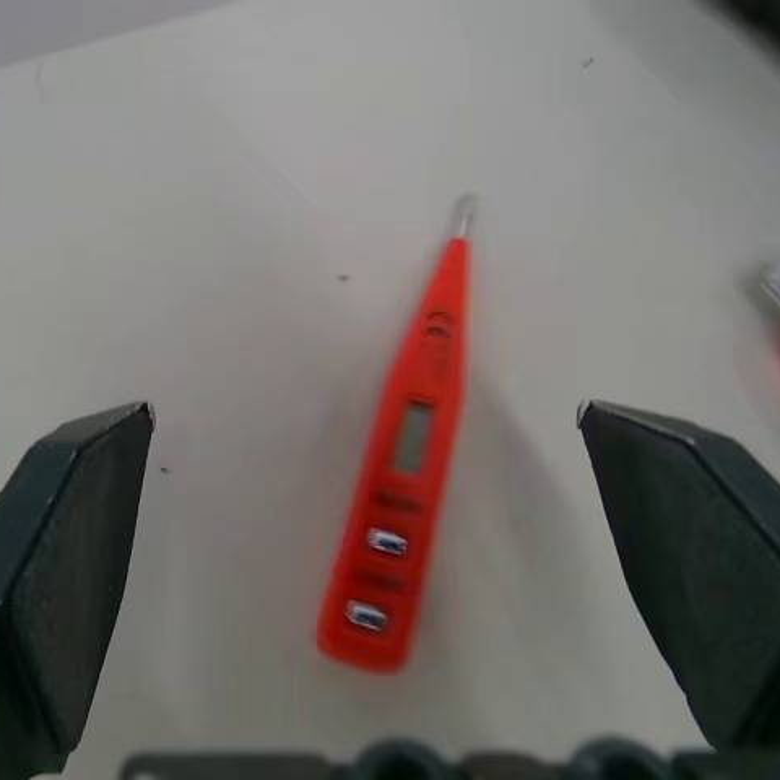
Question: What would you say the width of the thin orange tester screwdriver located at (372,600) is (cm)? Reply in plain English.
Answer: 1.6cm wide.

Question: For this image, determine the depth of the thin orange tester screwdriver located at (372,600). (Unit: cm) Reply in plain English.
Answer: 11.5cm, roughly.

